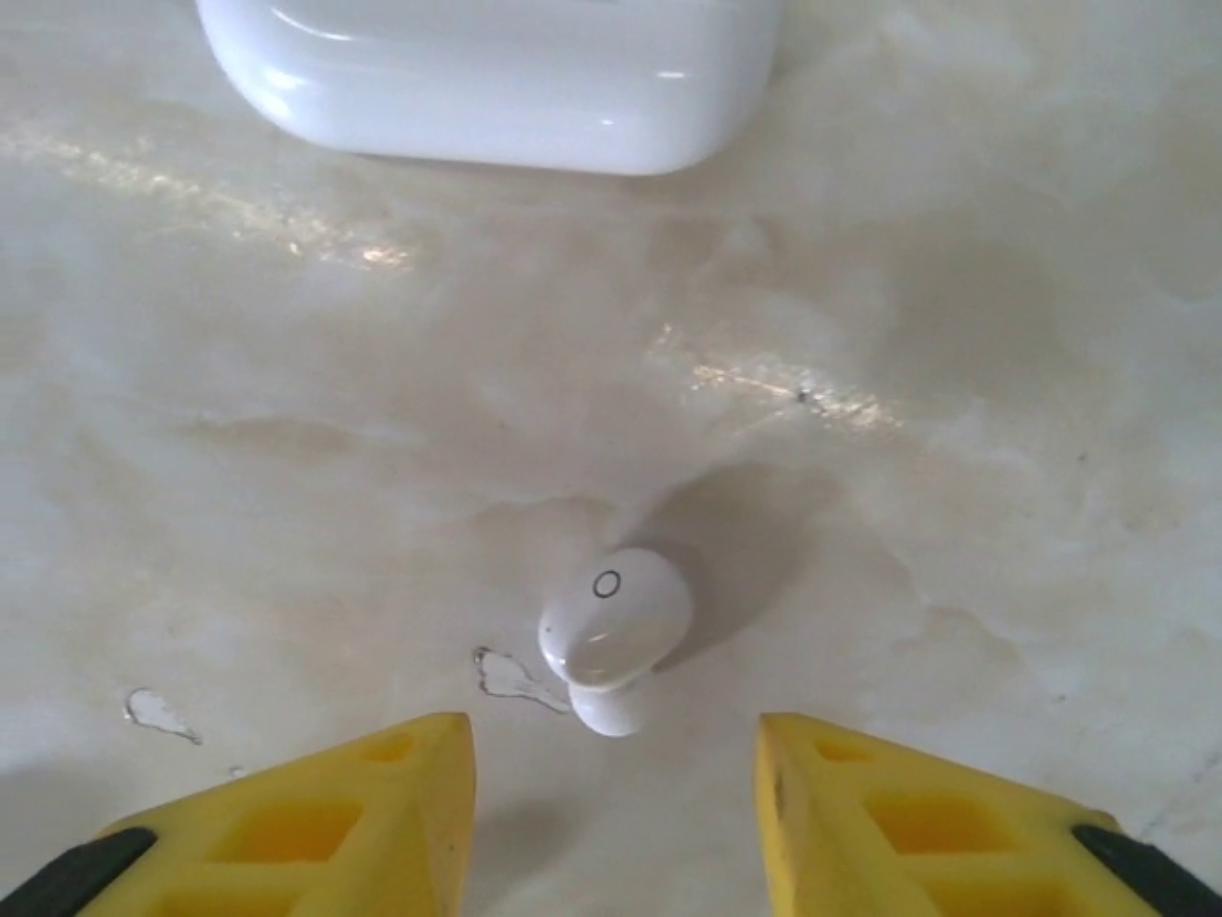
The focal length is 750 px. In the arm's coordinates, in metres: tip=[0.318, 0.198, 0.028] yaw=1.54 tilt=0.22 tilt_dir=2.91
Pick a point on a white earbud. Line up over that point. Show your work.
White earbud: pixel (611, 621)
Where the gripper would land: (609, 671)
Offset right in the image ~ 0.001 m
Offset up in the image ~ 0.008 m
Image right, in the arm's axes = (cos(yaw), sin(yaw)) = (cos(1.54), sin(1.54)) = (0.031, 1.000)
Image up, in the arm's axes = (-sin(yaw), cos(yaw)) = (-1.000, 0.031)
Move = offset right * image right + offset up * image up = 0.001 * (0.031, 1.000) + 0.008 * (-1.000, 0.031) = (-0.008, 0.001) m
Goal = tip + move = (0.318, 0.198) + (-0.008, 0.001) = (0.310, 0.199) m
Distance to move = sqrt((-0.008)**2 + 0.001**2) = 0.008 m
Already lined up (within 0.02 m)? 0.008 < 0.02, so yes
